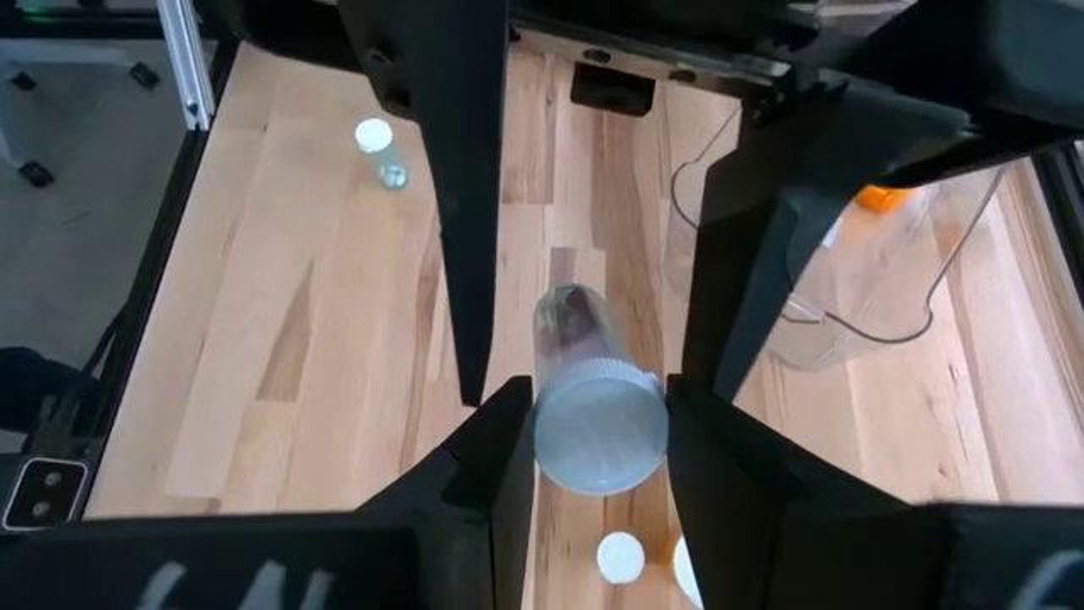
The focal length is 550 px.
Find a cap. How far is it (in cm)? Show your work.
Location: (600, 407)
Opposite edges: (601, 358), (601, 495)
Apparent size = 495 - 358 = 137 px
Real size ~ 2.6 cm
Distance from the camera = focal length * real size / apparent size = 550 * 2.6 / 137 = 10.4 cm
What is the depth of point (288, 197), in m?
0.462
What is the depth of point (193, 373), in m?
0.407
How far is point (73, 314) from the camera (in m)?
1.238
